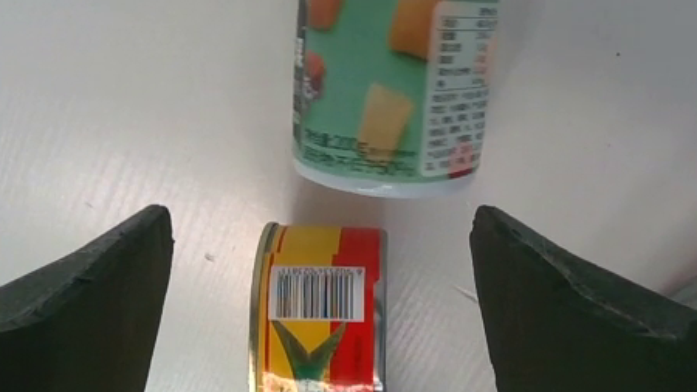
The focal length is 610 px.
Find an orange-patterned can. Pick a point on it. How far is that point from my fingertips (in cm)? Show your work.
Where the fingertips would meet: at (320, 217), depth ≈ 14.9 cm
Orange-patterned can: at (318, 287), depth ≈ 19.9 cm
Forward = object depth - fingertip depth = 19.9 - 14.9 = 5.0 cm
Right of the fingertips ≈ -0.2 cm
Down from the fingertips ≈ 2.9 cm
Distance = sqrt(forward^2 + right^2 + down^2) = sqrt(5.0^2 + (-0.2)^2 + 2.9^2) = 5.8 cm
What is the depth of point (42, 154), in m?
0.262
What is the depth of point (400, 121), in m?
0.179
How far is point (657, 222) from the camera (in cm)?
24.2
